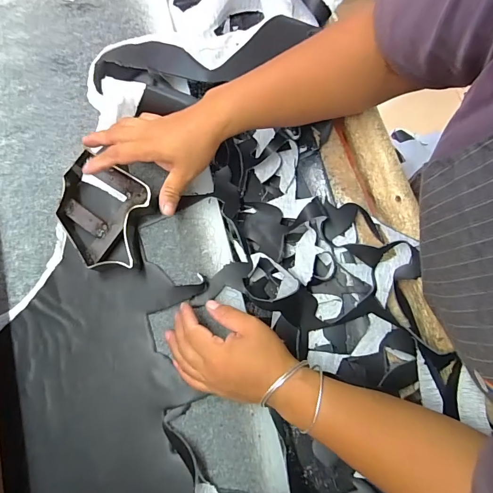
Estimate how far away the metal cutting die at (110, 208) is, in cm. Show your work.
Edges: (88, 150), (88, 268)
Actual span ≈ 14.4 cm
Span in pixels = 268 − 150 = 118 px
Focal length ≈ 350 px
Distance from the camera = focal length × actual span ÷ span in pixels = 350 × 14.4 ÷ 118 = 42.7 cm
